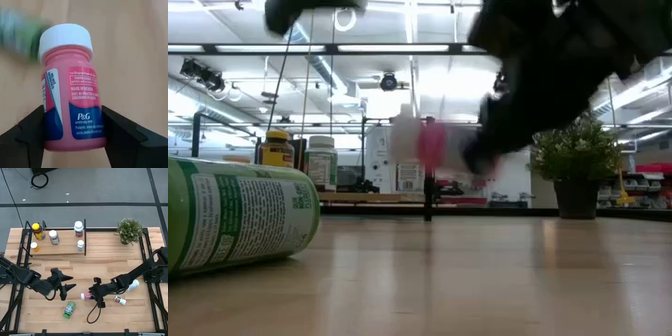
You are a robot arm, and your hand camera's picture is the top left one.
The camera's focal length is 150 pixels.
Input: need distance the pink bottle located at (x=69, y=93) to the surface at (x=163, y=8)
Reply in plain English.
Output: Taking depth into account, the pink bottle located at (x=69, y=93) and the surface at (x=163, y=8) are 27.5 centimetres apart.
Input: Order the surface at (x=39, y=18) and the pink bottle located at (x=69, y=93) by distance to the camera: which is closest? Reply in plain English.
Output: Looking at the surface at (x=39, y=18) and the pink bottle located at (x=69, y=93), the camera sits closer to the pink bottle located at (x=69, y=93).
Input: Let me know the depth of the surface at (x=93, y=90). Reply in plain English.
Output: The surface at (x=93, y=90) lies at roughly 9.1 centimetres from the camera.
